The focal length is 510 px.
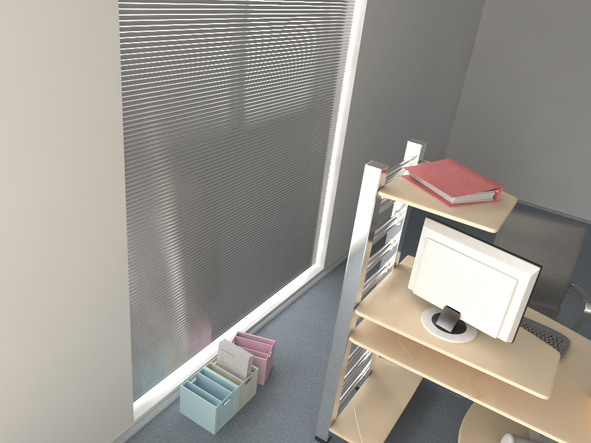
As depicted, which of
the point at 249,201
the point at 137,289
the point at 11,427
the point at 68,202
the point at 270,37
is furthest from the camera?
the point at 249,201

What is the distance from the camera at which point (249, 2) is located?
8.00 ft

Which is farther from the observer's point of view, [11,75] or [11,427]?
[11,427]

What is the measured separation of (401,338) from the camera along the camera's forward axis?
2.41 m

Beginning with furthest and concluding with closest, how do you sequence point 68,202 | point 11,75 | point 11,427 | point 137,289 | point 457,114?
point 457,114
point 137,289
point 11,427
point 68,202
point 11,75

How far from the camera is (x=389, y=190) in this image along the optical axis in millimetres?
2069

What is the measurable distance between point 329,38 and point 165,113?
1.41m

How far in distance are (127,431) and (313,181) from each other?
1.99 m

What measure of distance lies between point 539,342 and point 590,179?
14.0 feet

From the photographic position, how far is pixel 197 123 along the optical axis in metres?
2.41

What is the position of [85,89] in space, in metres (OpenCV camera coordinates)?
(-0.72, -0.45, 1.75)

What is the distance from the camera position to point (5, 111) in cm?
155

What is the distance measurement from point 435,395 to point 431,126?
3241 millimetres

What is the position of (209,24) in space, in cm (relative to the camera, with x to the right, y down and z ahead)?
(-38, -87, 226)

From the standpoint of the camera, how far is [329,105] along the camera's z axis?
349cm

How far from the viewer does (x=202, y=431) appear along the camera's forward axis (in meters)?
2.70

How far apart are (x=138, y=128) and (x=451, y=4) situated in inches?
147

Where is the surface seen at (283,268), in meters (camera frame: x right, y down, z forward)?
(-0.09, 0.34, 3.71)

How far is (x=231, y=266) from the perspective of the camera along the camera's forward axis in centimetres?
309

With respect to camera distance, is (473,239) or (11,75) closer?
(11,75)

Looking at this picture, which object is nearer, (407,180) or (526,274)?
(526,274)

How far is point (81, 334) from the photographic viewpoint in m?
2.12

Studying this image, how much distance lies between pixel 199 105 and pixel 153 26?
453 millimetres
